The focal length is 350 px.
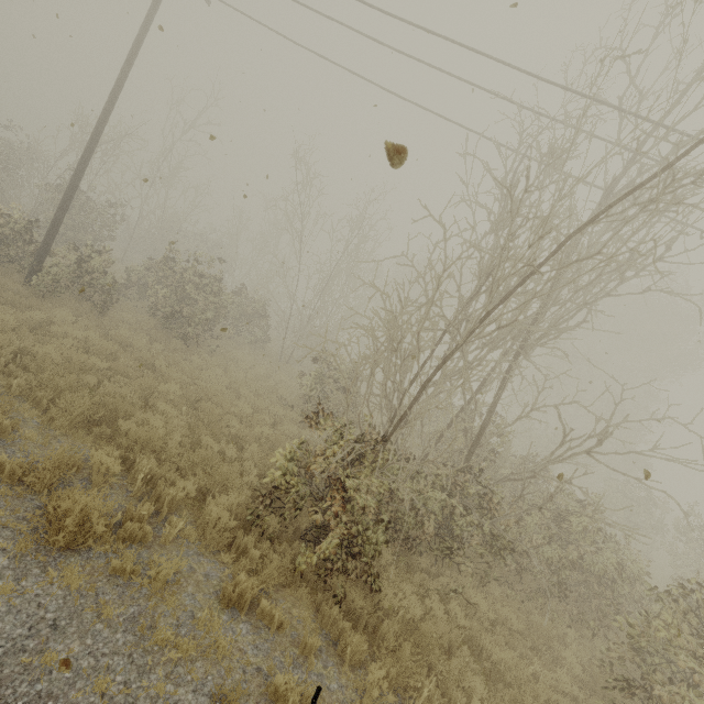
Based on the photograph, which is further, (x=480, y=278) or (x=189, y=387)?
(x=189, y=387)

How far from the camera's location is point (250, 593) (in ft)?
16.0

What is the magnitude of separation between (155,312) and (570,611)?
56.0 feet

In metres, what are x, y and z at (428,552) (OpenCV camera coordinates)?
(1.74, 4.58, 8.02)

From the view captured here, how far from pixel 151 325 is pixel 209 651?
41.9ft

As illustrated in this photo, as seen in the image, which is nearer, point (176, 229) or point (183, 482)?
point (183, 482)

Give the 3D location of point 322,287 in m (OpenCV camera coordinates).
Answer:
(-1.62, -3.58, 19.59)

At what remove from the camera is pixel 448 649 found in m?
6.11

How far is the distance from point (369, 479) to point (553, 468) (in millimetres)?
20521

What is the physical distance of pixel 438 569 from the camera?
313 inches

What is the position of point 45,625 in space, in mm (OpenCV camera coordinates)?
(-3109, 2774, 3572)

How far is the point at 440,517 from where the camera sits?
7781 millimetres

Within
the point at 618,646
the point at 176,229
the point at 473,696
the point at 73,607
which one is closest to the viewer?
the point at 73,607

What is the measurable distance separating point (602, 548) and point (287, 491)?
27.8ft

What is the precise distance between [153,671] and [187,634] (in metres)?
0.52

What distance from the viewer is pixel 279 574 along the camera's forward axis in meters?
5.32

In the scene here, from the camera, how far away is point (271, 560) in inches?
215

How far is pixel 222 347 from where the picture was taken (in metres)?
17.0

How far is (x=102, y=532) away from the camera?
447 cm

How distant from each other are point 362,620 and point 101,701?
363cm

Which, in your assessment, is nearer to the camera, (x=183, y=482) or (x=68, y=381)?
(x=183, y=482)

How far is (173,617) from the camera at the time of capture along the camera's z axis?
4.25 meters

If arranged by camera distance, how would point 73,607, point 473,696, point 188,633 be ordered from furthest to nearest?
point 473,696
point 188,633
point 73,607
